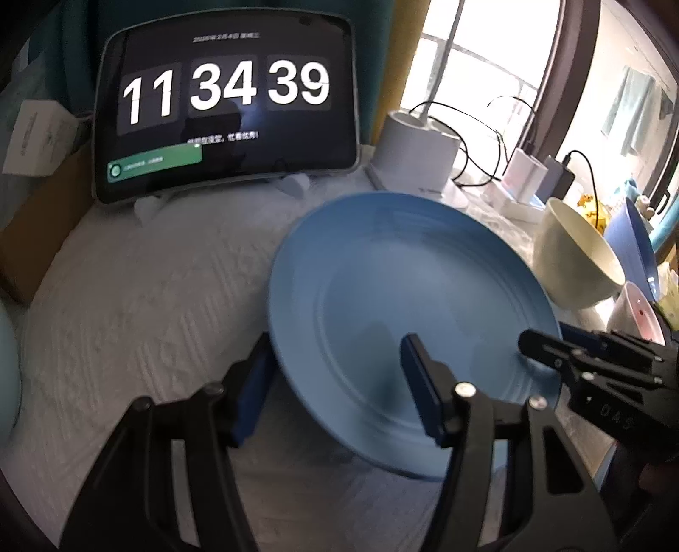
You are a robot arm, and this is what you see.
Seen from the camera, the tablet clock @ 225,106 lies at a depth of 0.166 m.
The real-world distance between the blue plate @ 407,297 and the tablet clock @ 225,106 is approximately 0.203 m.
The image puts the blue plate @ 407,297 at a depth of 0.157 m.
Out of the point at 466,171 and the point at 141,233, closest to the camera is the point at 141,233.
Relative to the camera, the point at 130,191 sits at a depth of 0.156 m.
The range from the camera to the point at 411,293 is 0.160 m.
